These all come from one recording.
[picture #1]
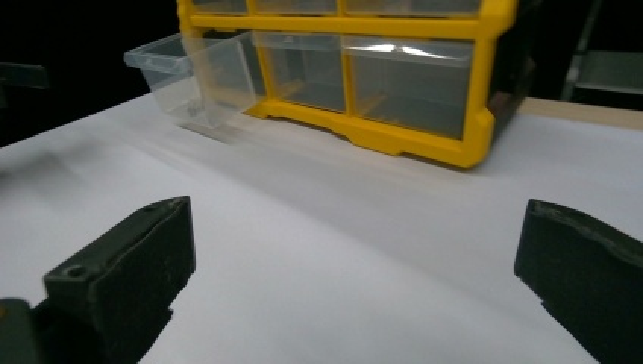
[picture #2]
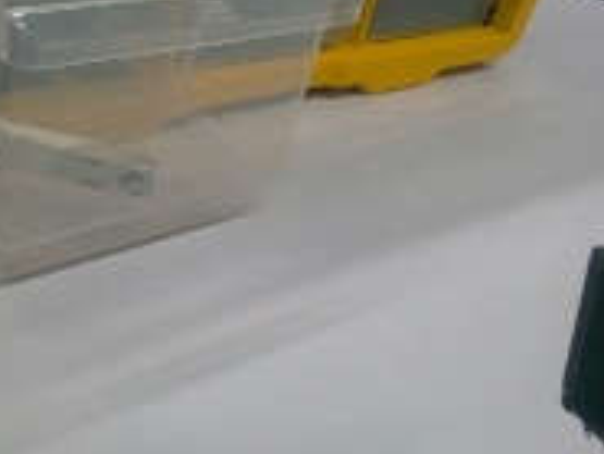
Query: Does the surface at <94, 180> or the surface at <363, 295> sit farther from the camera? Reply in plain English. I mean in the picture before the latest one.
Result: Looks like the surface at <94, 180>.
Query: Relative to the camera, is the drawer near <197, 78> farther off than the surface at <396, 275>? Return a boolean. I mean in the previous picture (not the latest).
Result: True
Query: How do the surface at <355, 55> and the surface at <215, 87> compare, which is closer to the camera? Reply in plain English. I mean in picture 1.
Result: The surface at <355, 55> sits closer.
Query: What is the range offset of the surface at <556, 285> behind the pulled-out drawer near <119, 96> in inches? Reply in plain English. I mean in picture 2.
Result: About 3.9 inches.
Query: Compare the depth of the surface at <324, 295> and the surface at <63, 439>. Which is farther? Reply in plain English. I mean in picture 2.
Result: The surface at <324, 295>, I'd say.
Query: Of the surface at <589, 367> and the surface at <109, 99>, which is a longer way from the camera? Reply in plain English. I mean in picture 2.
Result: The surface at <109, 99> is further.
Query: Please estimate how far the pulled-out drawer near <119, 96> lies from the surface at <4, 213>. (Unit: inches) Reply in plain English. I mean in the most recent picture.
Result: ~2.0 inches
